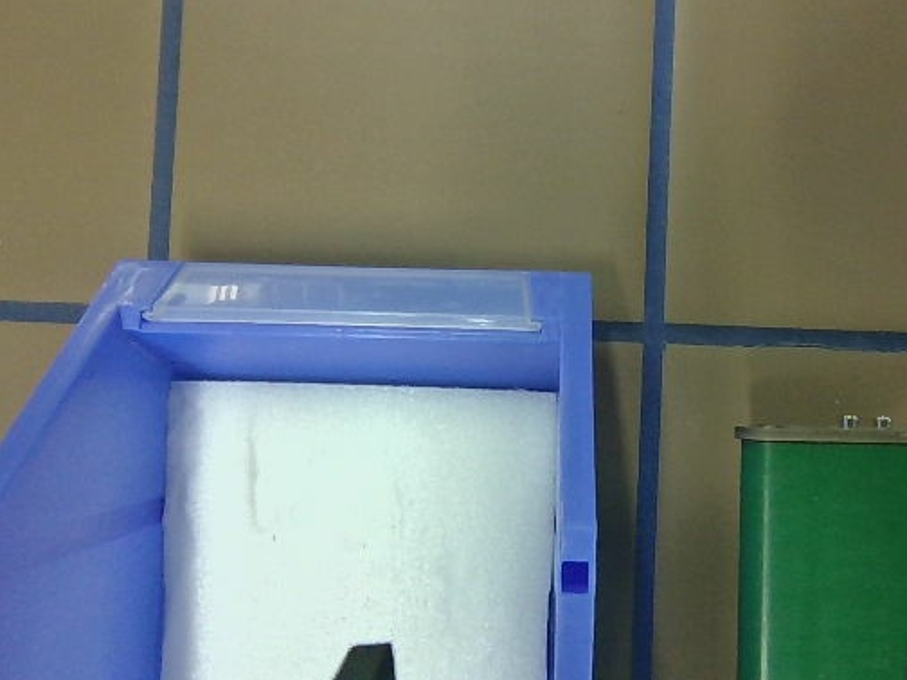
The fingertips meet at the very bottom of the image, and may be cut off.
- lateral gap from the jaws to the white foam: 118mm left
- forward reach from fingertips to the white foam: 205mm
